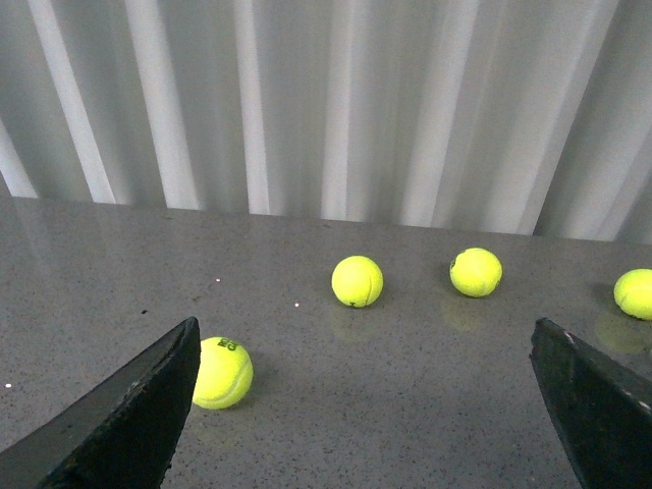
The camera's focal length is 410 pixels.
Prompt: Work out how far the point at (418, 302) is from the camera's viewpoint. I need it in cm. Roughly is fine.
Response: 56 centimetres

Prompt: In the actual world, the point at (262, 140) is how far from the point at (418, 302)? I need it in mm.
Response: 360 millimetres

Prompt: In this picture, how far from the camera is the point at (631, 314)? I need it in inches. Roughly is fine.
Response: 22 inches

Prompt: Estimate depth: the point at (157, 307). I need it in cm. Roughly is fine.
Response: 51 centimetres

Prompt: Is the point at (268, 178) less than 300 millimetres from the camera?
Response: No

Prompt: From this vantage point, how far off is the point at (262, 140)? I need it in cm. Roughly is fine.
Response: 67 centimetres

